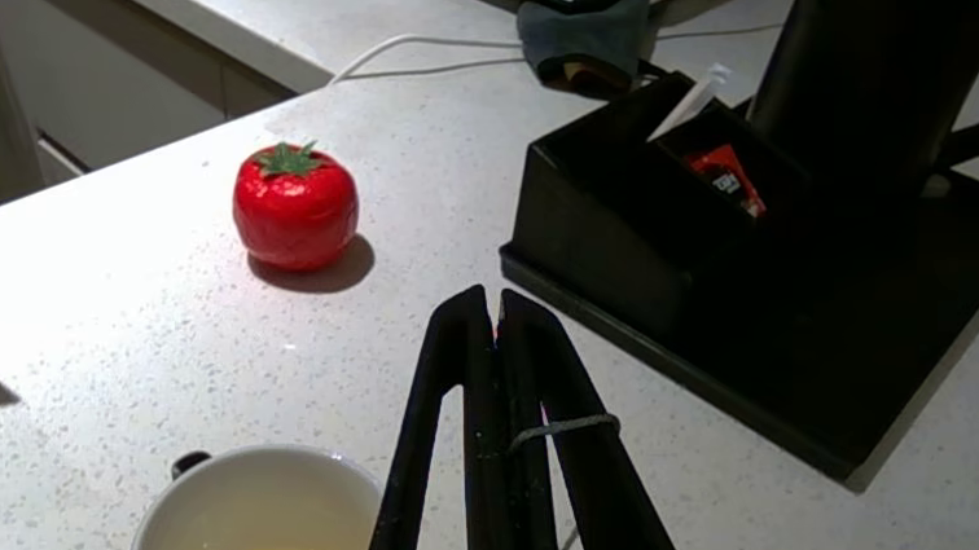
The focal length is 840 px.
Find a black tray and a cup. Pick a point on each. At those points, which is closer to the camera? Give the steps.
Black tray: at (797, 311), depth: about 51.4 cm
Cup: at (255, 531), depth: about 31.1 cm
Depths: 31.1 < 51.4
Closer: cup
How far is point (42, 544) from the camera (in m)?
0.38
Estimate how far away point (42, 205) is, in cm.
56.2
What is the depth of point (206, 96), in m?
0.94
